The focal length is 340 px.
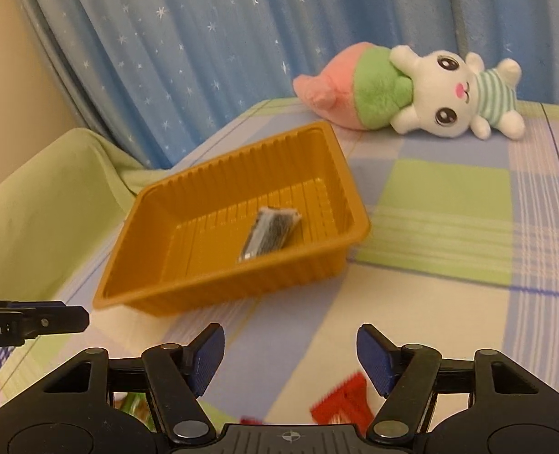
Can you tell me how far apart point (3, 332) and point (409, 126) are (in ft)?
1.614

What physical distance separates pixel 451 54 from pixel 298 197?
0.292 m

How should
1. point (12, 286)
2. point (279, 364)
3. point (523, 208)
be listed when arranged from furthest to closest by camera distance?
point (12, 286) > point (523, 208) > point (279, 364)

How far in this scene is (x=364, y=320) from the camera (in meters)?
0.267

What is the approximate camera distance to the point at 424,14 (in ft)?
1.541

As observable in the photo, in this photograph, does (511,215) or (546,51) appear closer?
(511,215)

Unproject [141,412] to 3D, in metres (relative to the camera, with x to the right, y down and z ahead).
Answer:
(-0.121, 0.156, 0.245)

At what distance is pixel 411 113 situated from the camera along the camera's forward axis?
1.394ft

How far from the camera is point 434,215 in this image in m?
0.326

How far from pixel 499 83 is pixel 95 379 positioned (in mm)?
510

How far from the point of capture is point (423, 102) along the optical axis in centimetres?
40.4

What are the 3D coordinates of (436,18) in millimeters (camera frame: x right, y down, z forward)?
(266, -369, 468)

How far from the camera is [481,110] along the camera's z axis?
0.382m

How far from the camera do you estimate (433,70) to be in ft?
1.249

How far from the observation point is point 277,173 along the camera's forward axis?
1.414 ft

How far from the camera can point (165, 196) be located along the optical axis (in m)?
0.453

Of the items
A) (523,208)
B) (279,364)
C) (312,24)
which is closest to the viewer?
(279,364)

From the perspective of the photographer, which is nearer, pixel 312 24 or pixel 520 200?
pixel 520 200

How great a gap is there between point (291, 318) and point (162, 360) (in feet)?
0.721

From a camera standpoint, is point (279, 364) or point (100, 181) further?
point (100, 181)

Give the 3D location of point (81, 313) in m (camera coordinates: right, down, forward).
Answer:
(-0.140, 0.058, 0.206)

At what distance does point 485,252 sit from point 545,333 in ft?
0.321

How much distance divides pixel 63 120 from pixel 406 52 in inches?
59.87
